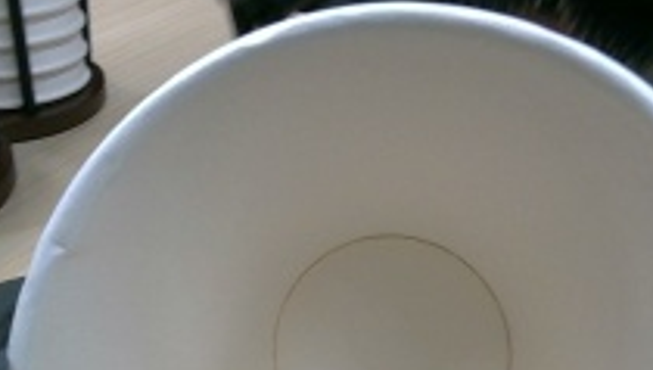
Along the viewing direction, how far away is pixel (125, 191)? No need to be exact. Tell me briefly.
Depth: 3 inches.
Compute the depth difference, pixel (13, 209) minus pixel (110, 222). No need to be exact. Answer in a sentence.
Depth difference is 8 inches.
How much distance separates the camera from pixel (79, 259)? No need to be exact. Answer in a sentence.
Its depth is about 3 inches.
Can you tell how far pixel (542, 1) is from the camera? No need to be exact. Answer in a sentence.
Pixel (542, 1) sits about 5 inches away.
